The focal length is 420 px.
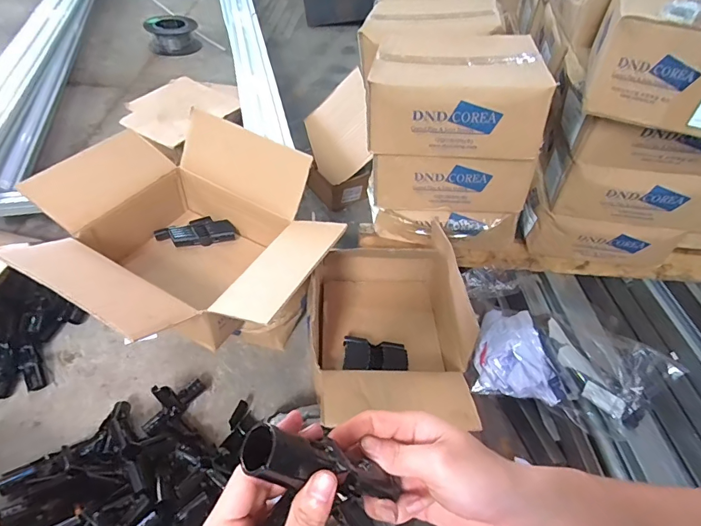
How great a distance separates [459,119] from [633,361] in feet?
1.86

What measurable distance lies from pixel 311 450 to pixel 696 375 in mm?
999

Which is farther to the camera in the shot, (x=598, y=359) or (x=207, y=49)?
(x=207, y=49)

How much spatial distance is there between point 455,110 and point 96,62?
182.2 centimetres

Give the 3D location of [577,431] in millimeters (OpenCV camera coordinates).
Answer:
(447, 330, 819)

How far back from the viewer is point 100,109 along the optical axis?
1588mm

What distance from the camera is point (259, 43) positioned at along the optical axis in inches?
64.19

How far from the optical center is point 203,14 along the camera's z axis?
2.26 meters

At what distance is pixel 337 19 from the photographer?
7.500 feet

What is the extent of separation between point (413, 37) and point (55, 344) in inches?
39.90

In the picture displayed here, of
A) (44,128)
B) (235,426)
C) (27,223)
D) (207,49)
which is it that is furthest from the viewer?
(207,49)

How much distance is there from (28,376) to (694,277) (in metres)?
1.55

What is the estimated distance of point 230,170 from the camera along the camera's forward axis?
924mm

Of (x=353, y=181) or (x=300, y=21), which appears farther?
(x=300, y=21)

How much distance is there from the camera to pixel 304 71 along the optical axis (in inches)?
76.77

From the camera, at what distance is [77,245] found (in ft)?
2.50

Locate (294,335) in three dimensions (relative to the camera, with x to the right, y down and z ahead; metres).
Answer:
(-0.128, 0.166, 0.972)

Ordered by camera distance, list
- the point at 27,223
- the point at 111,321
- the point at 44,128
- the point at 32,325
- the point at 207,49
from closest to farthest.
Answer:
the point at 111,321 < the point at 32,325 < the point at 27,223 < the point at 44,128 < the point at 207,49

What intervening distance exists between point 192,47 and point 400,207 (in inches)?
67.44

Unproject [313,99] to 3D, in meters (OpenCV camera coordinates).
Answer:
(-0.149, -0.672, 1.733)

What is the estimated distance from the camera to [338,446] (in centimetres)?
30.3

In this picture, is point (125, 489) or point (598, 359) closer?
point (125, 489)

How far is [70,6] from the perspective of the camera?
1.85 meters
